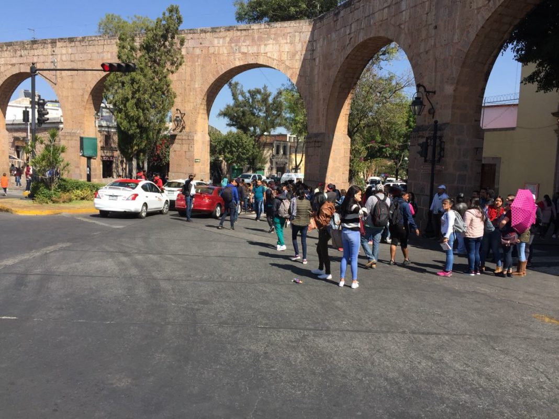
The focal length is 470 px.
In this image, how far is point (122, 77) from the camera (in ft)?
75.3

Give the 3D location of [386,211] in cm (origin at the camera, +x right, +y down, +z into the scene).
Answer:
(212, 3, 929)

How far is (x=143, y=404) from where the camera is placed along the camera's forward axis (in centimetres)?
367

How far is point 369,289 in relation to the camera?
7605 mm

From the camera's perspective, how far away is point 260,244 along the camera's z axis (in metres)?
11.9

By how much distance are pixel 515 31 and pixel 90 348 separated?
551 inches

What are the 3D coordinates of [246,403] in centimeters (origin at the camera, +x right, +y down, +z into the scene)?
(-26, 154, 373)

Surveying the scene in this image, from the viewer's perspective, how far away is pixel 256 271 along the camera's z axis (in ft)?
28.0

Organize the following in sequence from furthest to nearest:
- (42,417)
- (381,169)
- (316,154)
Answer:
(381,169)
(316,154)
(42,417)

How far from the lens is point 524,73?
2100cm

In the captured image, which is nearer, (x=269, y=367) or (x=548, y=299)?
(x=269, y=367)

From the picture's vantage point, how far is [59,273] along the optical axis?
7785 millimetres

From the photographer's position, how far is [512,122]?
82.2 ft

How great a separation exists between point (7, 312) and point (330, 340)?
3.94 metres

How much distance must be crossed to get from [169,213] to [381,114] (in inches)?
562

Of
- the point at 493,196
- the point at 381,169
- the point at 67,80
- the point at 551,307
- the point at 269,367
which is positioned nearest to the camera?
the point at 269,367

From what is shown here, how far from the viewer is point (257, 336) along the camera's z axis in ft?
17.0

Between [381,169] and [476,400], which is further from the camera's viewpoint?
[381,169]

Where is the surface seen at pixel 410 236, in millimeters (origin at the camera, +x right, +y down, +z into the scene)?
(4089, 849, 14633)

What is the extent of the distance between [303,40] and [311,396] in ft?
70.0

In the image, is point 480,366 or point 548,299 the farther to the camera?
point 548,299

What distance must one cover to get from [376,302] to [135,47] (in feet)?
69.5

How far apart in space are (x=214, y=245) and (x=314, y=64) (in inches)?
543
